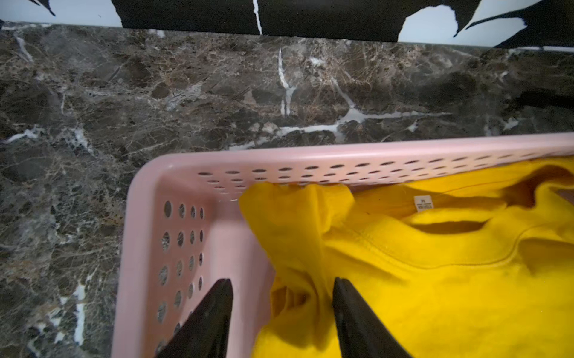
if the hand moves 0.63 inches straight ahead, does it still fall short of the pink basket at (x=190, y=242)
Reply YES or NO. YES
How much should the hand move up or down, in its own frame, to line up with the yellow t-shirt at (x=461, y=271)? Move the gripper 1.1 inches down.
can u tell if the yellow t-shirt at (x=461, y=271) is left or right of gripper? Going by the photo, right.
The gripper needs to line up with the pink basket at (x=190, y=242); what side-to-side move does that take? About 2.2 inches to the left.
